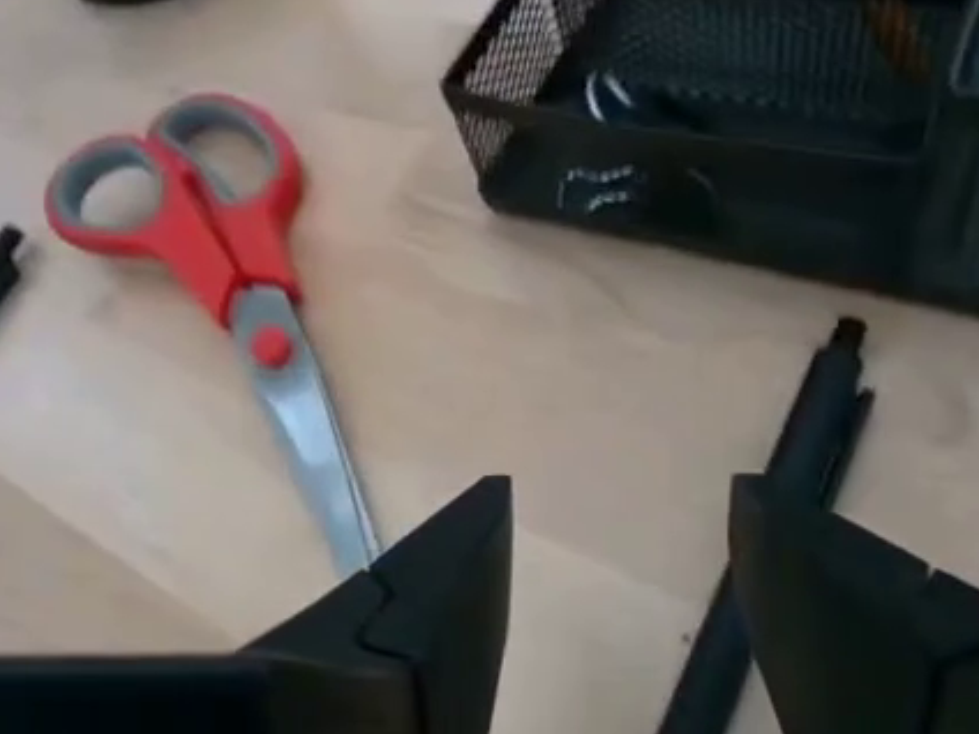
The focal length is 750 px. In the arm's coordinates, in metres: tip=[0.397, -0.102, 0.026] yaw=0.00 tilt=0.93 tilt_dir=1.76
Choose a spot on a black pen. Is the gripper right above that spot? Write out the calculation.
Black pen: at (800, 442)
Where the gripper would land: (653, 580)
Error right in the image ≈ 0.030 m
Error up in the image ≈ 0.023 m
Image right, in the arm's axes = (cos(yaw), sin(yaw)) = (cos(0.00), sin(0.00)) = (1.000, 0.000)
Image up, in the arm's axes = (-sin(yaw), cos(yaw)) = (0.000, 1.000)
Move = error right × image right + error up × image up = 0.030 × (1.000, 0.000) + 0.023 × (0.000, 1.000) = (0.030, 0.023) m
Target = tip + move = (0.397, -0.102) + (0.030, 0.023) = (0.427, -0.079) m
Distance to move = √(0.030² + 0.023²) = 0.038 m
Lined up (within 0.02 m)? 0.038 ≥ 0.02, so no
